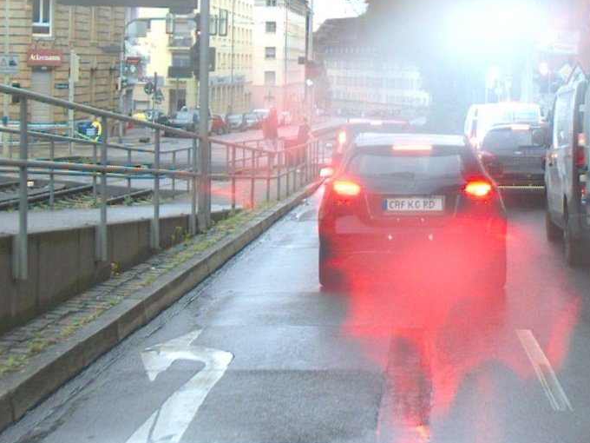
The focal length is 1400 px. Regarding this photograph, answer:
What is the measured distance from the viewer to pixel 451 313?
1238 cm

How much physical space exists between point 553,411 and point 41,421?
9.14 ft

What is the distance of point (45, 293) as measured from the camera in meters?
9.89

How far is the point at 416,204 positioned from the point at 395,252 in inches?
17.7

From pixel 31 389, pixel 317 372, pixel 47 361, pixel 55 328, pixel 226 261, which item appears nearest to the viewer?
pixel 31 389

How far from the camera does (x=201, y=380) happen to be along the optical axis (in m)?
9.00

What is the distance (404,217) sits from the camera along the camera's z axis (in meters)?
12.5

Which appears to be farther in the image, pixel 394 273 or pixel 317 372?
pixel 394 273

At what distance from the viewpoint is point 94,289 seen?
11332 mm

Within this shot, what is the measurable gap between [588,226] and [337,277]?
11.0ft

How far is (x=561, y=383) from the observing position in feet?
28.4

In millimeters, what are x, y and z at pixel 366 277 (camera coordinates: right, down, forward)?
(645, 475, 12626)

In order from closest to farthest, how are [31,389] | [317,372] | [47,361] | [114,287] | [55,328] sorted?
[31,389] < [47,361] < [317,372] < [55,328] < [114,287]

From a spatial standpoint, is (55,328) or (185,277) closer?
(55,328)

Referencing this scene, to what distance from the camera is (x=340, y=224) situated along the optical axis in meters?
12.6

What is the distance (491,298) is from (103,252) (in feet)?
11.5

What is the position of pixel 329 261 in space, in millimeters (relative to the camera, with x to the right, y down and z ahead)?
(311, 343, 12589)

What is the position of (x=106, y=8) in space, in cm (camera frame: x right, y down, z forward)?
(-224, -242, 1661)

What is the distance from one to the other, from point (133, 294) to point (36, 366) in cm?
323

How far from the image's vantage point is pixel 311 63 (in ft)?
141

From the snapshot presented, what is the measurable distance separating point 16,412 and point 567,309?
20.4 ft

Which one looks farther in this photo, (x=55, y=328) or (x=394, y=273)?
(x=394, y=273)

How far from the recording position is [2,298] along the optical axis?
882cm
